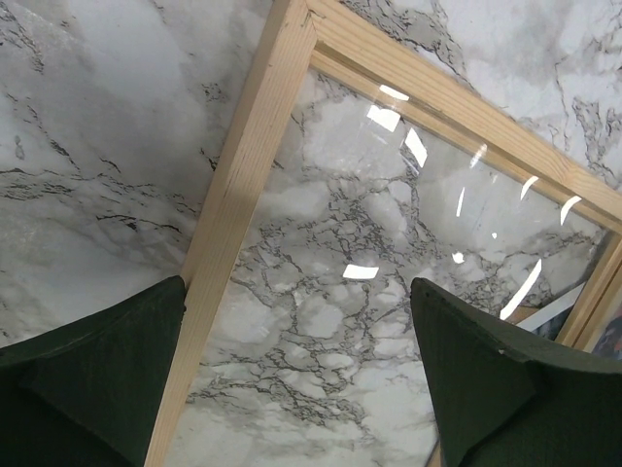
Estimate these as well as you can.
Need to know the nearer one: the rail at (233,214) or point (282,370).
The rail at (233,214)
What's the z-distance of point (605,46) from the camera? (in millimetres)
Approximately 233 millimetres
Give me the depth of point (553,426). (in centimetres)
Approximately 6.2 centimetres
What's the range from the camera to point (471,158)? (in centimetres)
Approximately 21.7 centimetres
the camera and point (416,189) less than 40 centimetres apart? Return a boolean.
True
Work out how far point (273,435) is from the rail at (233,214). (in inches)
Approximately 5.7 inches
